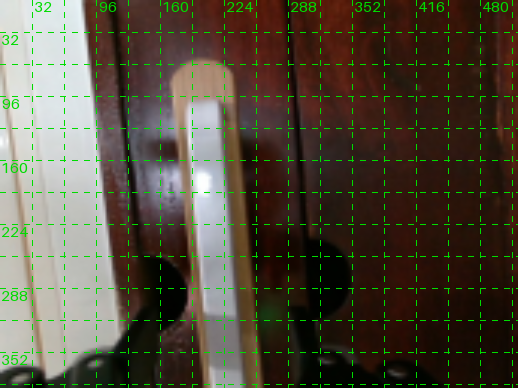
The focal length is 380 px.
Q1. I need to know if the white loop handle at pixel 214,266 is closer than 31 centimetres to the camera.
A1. Yes.

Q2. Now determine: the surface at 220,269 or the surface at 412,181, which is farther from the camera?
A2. The surface at 412,181.

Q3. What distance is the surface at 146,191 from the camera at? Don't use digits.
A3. Eighteen centimetres.

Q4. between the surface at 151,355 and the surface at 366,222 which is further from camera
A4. The surface at 366,222.

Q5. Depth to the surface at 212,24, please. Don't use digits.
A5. Seventeen centimetres.

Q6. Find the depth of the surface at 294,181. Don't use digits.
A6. Eighteen centimetres.

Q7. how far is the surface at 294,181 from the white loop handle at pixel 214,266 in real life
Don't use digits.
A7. Six centimetres.

